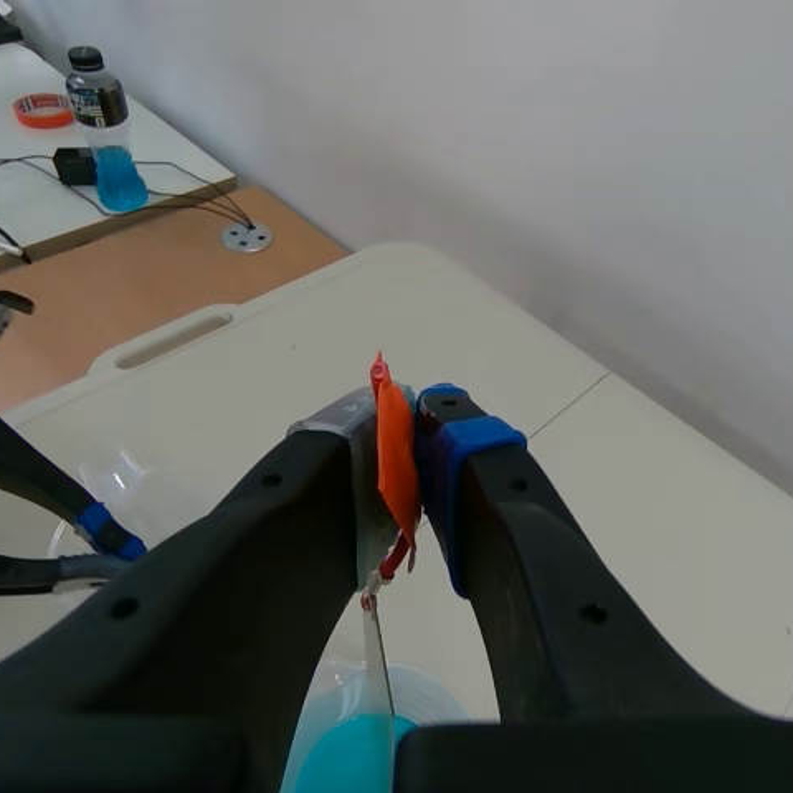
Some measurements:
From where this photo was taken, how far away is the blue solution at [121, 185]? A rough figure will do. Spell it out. ninety-six centimetres
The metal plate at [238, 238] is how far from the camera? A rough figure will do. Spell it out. ninety-eight centimetres
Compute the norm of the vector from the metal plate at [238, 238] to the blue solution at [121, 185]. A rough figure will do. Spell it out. nineteen centimetres
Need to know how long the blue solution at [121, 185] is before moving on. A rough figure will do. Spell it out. nine centimetres
